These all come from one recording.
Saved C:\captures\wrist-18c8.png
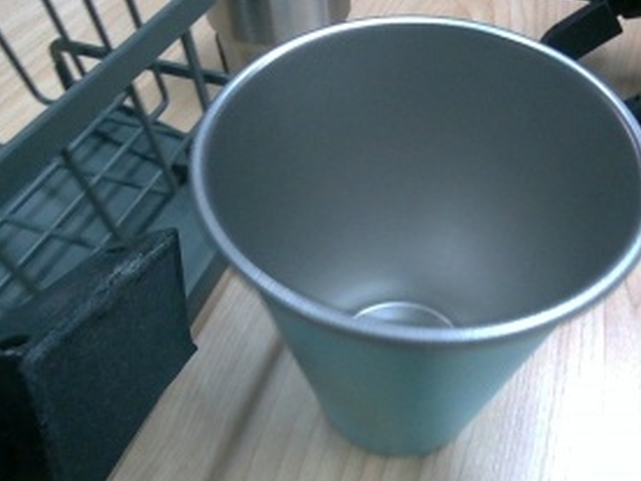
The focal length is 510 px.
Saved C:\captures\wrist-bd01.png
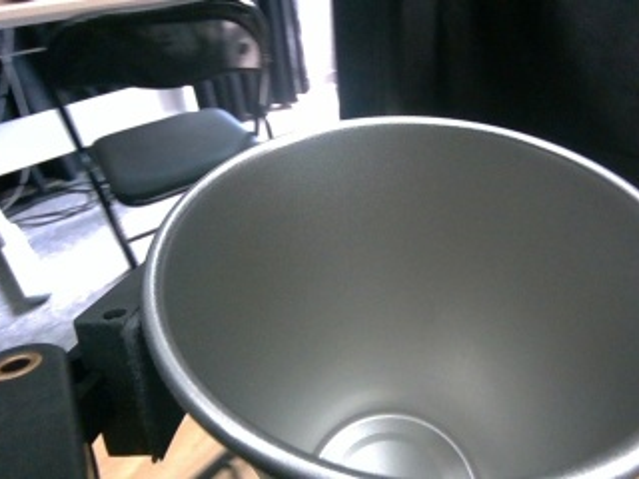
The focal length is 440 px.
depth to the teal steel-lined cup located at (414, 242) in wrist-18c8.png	165 mm.
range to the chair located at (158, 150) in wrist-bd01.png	1100 mm.
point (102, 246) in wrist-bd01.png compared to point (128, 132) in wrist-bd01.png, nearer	Point (128, 132) in wrist-bd01.png.
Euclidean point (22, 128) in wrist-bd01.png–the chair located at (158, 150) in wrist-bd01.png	713 mm.
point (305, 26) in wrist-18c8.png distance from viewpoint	230 mm.
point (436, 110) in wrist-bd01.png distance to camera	1565 mm.
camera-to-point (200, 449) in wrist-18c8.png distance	174 mm.
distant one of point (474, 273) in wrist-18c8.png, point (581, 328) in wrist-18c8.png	Point (581, 328) in wrist-18c8.png.
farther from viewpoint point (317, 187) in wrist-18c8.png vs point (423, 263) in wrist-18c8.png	Point (423, 263) in wrist-18c8.png.
